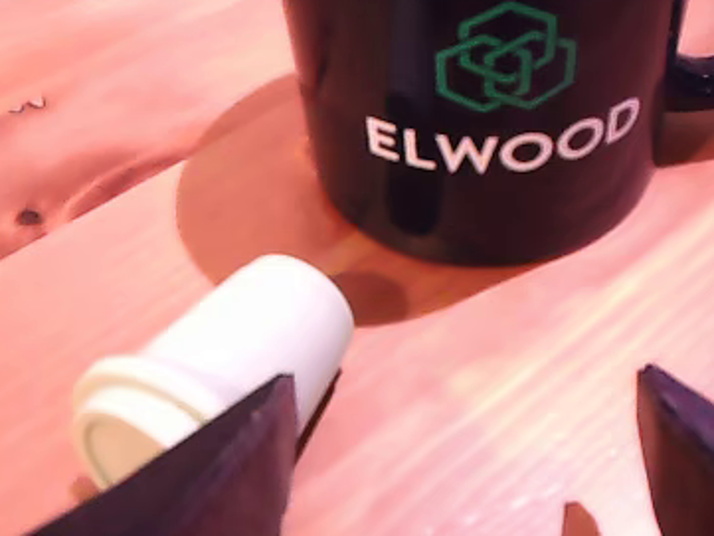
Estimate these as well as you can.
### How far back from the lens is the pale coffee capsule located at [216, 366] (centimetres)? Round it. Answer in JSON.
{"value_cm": 13}

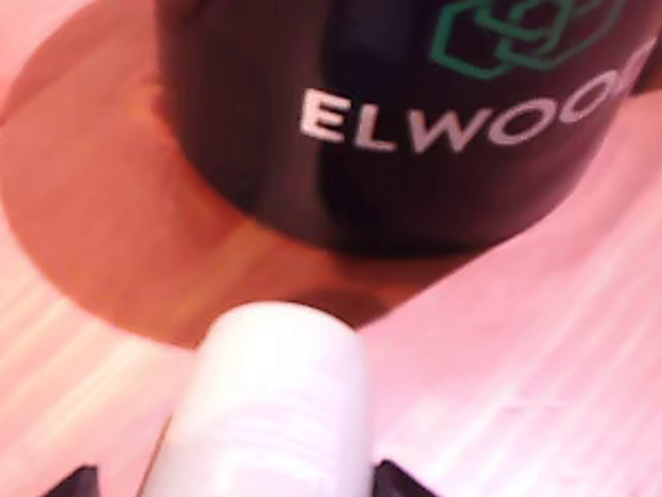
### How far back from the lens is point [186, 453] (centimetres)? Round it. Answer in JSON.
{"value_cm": 10}

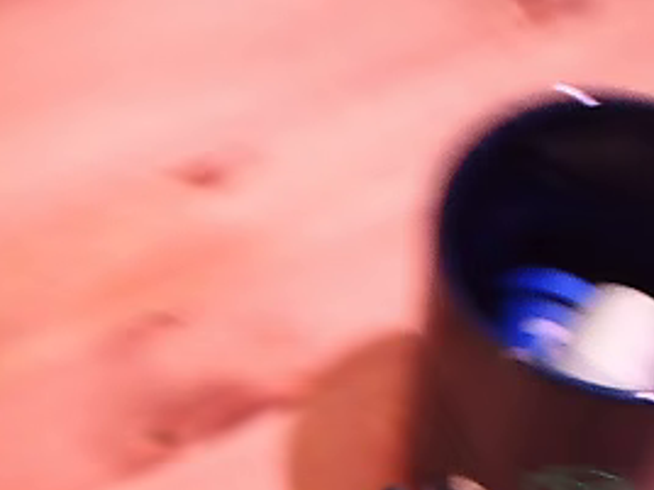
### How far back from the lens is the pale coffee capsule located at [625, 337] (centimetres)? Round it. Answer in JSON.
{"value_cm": 26}

